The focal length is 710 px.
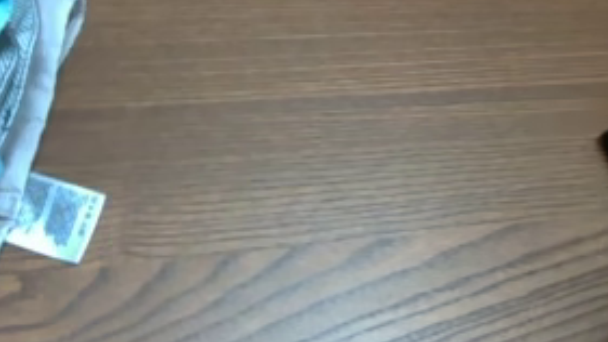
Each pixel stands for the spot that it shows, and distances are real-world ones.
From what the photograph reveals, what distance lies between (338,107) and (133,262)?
0.15m

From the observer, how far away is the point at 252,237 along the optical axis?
377 mm

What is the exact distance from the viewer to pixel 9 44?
1.060 feet

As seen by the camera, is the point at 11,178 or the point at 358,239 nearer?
the point at 11,178

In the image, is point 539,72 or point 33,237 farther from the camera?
point 539,72

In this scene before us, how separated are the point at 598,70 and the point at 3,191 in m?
0.37

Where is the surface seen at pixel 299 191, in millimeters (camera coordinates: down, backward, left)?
(11, -392, 1)

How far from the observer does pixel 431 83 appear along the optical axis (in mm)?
438

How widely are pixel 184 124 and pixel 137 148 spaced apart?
0.03 metres

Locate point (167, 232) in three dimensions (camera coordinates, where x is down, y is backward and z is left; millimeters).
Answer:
(31, -371, 68)

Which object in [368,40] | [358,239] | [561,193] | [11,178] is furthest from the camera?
[368,40]

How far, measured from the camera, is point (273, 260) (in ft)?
1.22

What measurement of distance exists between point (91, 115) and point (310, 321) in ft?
0.53

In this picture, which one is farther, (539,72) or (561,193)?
(539,72)

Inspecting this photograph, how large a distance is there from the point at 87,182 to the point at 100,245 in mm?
35

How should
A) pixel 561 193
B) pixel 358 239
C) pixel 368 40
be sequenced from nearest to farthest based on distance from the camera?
pixel 358 239, pixel 561 193, pixel 368 40

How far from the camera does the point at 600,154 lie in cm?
43.4

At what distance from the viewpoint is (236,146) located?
39.9 centimetres

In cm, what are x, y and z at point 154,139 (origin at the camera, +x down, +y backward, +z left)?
(-1.7, -39.2, 7.9)

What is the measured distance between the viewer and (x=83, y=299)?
0.35 m

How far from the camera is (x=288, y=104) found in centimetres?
41.5

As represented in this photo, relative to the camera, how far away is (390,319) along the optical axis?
36.8cm

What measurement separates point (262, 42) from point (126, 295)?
169 mm
